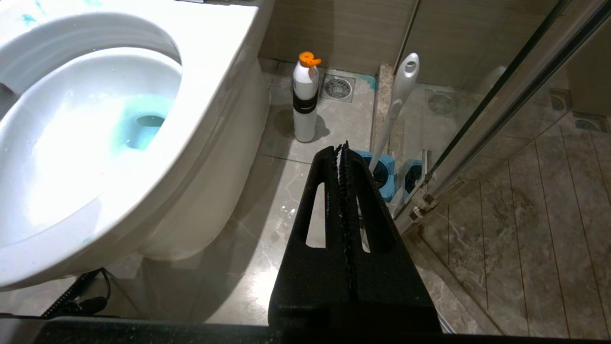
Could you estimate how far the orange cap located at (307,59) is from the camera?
25.7 inches.
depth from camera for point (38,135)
19.4 inches.
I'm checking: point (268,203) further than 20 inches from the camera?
Yes.
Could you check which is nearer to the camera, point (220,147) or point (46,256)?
Point (46,256).
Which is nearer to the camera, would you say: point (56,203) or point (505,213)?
Point (56,203).
